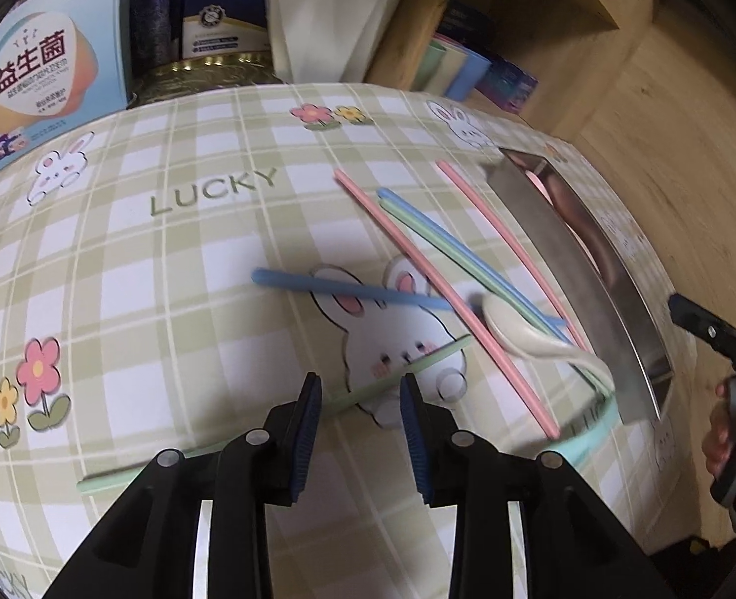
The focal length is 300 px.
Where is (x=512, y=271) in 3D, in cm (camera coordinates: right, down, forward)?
(11.1, -2.2, 21.4)

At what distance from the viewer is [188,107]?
0.706 ft

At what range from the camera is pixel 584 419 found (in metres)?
0.167

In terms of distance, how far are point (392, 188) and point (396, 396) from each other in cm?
15.3

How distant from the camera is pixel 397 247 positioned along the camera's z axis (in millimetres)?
190

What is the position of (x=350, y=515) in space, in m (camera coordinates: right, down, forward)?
(-0.007, 0.094, 0.108)

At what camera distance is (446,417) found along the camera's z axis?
89 millimetres

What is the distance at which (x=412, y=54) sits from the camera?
0.279 meters

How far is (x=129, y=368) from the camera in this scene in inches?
4.27

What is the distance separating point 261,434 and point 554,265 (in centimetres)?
25.5

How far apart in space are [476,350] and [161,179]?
0.238 m

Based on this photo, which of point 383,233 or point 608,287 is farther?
point 608,287

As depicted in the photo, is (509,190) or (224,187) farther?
(509,190)

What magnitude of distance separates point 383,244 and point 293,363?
93 millimetres

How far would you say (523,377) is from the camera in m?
0.170

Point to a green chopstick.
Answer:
(416,366)

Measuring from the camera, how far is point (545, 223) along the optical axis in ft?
0.733

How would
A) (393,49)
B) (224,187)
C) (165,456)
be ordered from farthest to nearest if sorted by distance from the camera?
(393,49)
(224,187)
(165,456)
